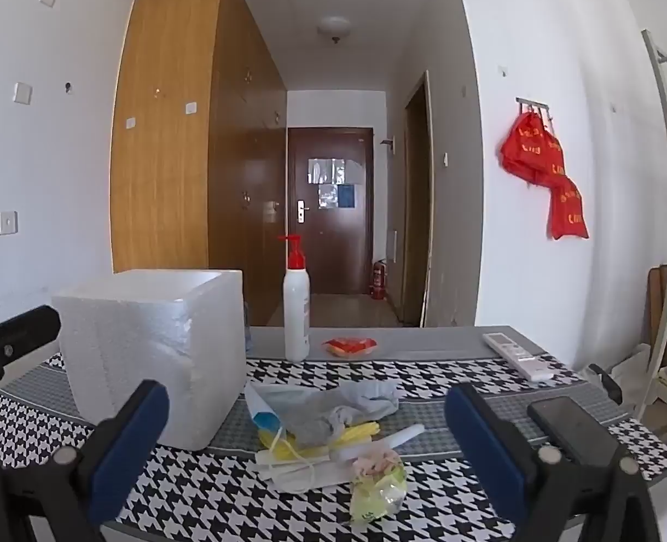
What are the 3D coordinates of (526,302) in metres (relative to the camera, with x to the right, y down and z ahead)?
(0.947, 0.140, 1.444)

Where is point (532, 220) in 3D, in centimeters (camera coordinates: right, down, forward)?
(94.6, -24.6, 138.1)

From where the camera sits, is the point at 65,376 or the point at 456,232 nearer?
the point at 65,376

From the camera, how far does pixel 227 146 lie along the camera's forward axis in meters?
1.729

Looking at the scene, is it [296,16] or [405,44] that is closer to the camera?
[296,16]

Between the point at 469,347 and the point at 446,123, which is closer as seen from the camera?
the point at 469,347

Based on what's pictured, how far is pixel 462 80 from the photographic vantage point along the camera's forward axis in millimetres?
1453

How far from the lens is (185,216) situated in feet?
4.897

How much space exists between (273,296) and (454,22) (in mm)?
2794

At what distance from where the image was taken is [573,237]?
4.549 ft

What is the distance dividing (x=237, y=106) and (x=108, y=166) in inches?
34.51

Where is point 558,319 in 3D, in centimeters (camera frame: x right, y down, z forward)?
(119.0, 23.3, 145.8)

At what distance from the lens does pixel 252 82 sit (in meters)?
2.136

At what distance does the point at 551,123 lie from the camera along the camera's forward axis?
4.255 feet

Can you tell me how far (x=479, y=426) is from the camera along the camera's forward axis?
8.3cm

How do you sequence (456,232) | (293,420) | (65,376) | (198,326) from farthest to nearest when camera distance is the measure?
(456,232), (65,376), (293,420), (198,326)

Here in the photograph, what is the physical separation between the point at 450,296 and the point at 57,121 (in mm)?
2180

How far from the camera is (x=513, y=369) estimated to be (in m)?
0.481

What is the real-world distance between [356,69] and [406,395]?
355.8cm

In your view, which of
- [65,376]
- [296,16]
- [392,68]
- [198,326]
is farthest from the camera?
[392,68]

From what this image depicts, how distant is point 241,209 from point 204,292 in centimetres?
188.0

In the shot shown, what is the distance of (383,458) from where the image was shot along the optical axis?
266 millimetres

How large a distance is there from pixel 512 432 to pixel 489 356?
52.5 centimetres
